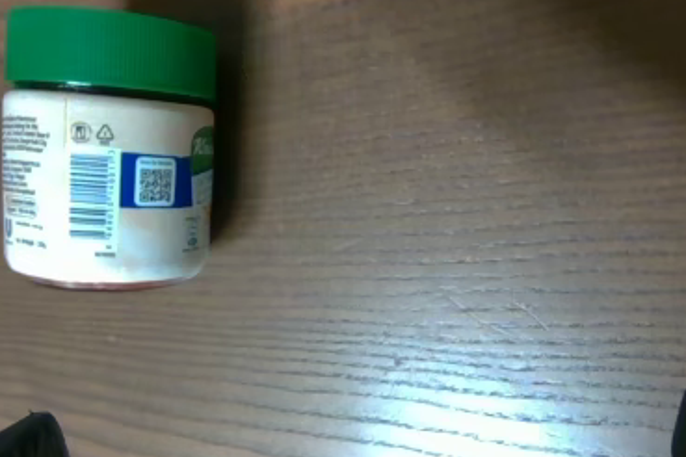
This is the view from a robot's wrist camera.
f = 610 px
longest side of the barcode at x=93, y=164: 0.025 metres
the barcode at x=93, y=164 physical width: 0.012 metres
sensor-to-barcode at x=93, y=164 distance: 0.176 metres
